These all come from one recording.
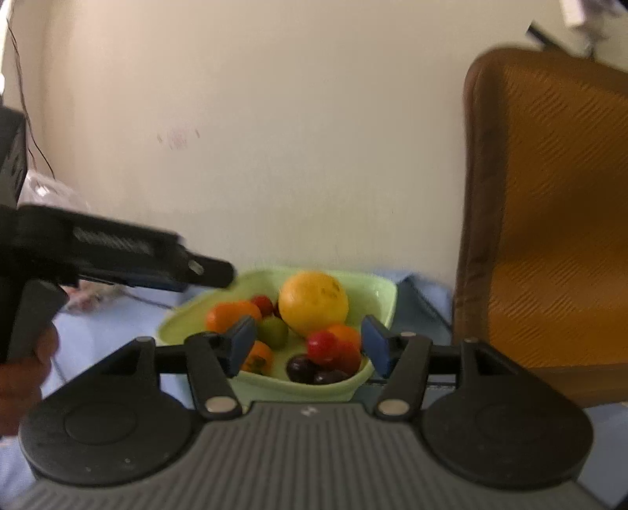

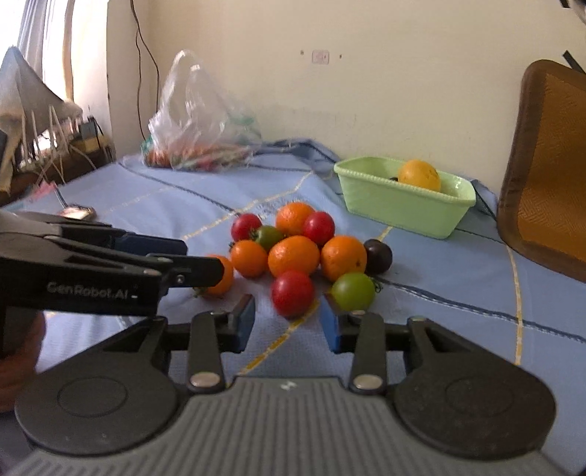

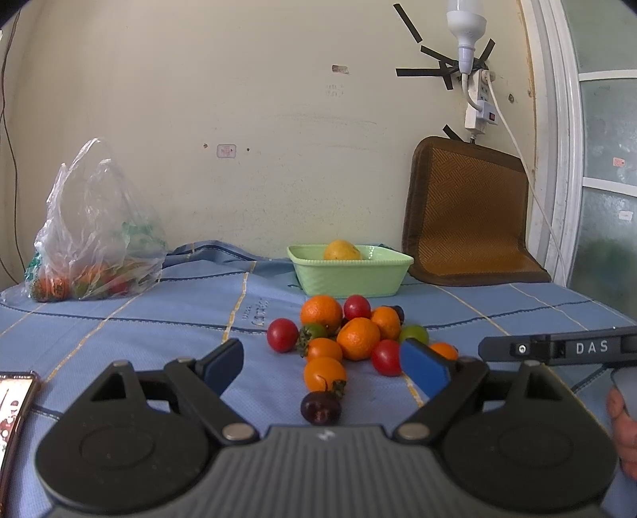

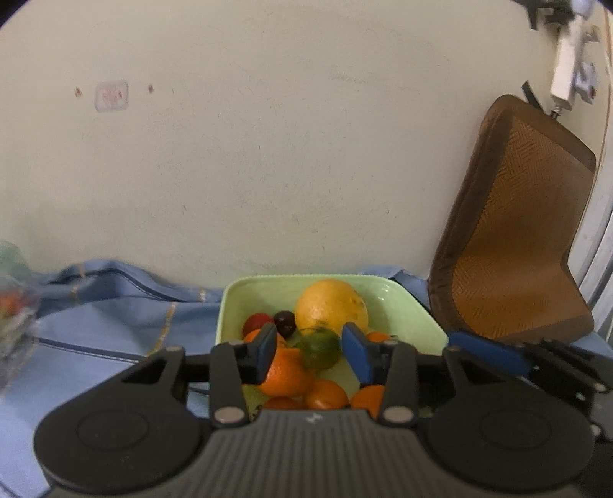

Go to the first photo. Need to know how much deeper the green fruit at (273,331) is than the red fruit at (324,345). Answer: 6.2 cm
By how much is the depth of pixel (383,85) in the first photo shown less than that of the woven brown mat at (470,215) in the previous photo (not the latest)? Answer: 34.1 cm
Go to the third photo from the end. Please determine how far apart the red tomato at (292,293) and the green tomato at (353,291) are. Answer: 3.9 cm
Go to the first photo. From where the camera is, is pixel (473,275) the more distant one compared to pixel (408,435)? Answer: yes
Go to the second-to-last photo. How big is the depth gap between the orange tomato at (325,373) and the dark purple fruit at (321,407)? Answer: 2.7 cm
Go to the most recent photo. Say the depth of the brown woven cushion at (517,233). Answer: 30.7 cm
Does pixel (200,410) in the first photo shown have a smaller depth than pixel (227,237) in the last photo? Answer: yes
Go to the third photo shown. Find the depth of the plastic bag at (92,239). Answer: 32.1 cm
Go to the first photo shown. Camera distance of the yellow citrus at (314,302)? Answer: 25.2 cm
